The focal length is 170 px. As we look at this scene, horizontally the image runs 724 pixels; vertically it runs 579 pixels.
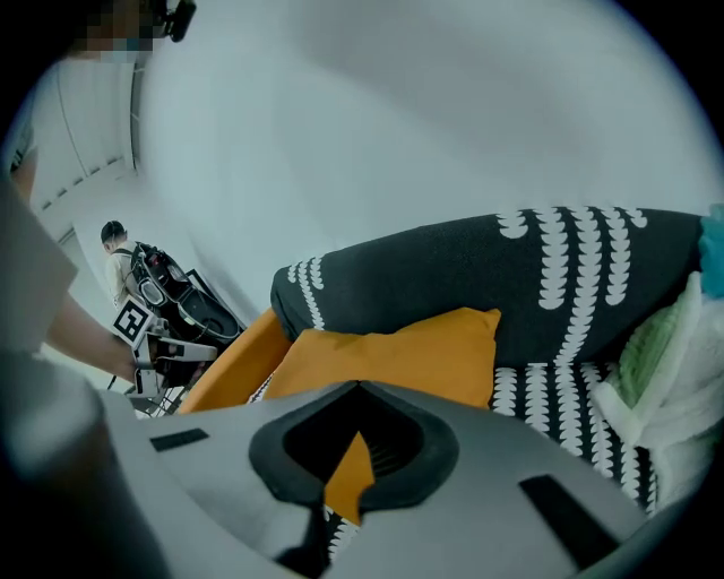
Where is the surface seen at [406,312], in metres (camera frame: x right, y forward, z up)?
(0.094, 0.361, -0.045)

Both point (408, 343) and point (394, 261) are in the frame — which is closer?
point (408, 343)

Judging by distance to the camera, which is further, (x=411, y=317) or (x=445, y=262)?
(x=411, y=317)

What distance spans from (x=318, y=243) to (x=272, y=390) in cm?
41.0

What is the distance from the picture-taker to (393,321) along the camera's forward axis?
38.8 cm

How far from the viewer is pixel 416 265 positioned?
0.319m

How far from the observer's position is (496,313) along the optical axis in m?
0.256

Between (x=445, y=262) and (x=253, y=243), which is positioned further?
(x=253, y=243)

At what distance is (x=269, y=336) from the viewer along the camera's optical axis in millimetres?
620

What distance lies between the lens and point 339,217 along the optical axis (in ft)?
1.331

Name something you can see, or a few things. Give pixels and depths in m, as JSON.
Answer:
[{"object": "pillow", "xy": [396, 351], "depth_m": 0.252}]

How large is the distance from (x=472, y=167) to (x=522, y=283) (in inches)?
8.28

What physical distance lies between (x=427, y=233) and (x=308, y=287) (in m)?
0.377

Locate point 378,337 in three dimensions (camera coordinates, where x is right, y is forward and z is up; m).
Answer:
(0.028, 0.304, -0.083)

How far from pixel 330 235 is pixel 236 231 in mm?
518

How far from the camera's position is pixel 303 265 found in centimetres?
52.2

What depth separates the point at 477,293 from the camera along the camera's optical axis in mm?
268

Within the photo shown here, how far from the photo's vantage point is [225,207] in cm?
57.8
